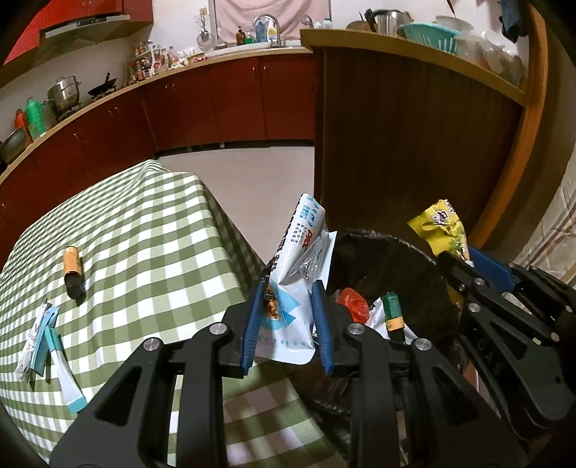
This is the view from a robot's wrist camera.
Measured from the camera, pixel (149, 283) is 0.15 m away.
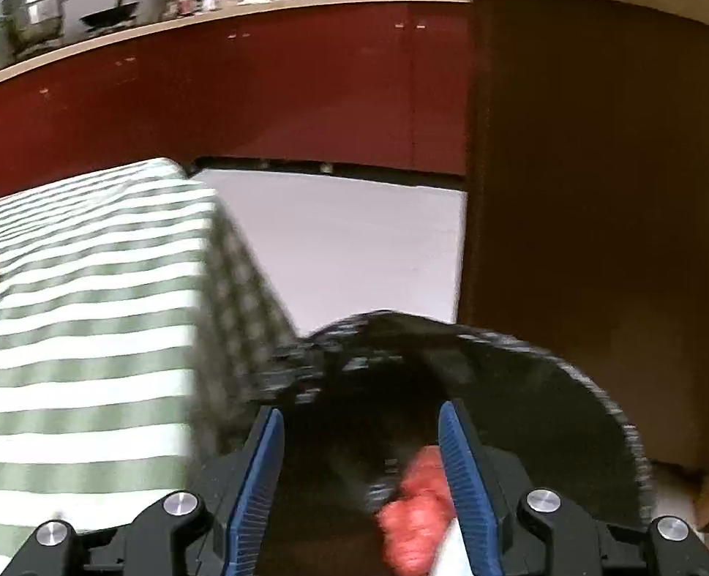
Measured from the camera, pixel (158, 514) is 0.07 m away.
